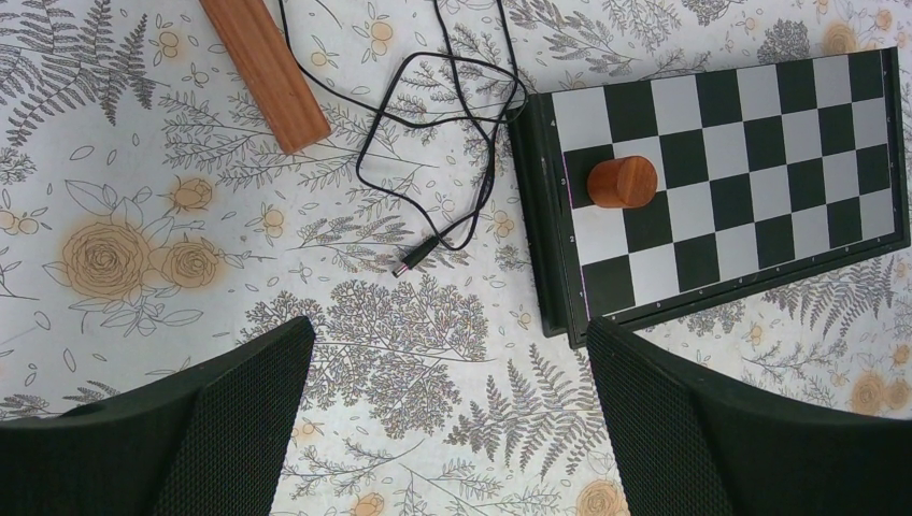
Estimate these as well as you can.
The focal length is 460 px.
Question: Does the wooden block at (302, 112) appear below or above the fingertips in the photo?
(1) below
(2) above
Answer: (2) above

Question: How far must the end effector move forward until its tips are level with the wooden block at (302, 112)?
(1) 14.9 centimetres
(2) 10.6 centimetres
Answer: (1) 14.9 centimetres

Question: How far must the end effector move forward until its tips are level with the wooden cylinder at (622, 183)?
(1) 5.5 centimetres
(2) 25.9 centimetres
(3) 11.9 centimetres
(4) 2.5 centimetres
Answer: (3) 11.9 centimetres

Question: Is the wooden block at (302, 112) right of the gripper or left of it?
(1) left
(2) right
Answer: (1) left

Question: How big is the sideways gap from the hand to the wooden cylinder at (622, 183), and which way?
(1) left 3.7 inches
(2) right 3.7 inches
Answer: (2) right 3.7 inches

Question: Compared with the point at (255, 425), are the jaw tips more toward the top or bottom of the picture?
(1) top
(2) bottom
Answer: (1) top

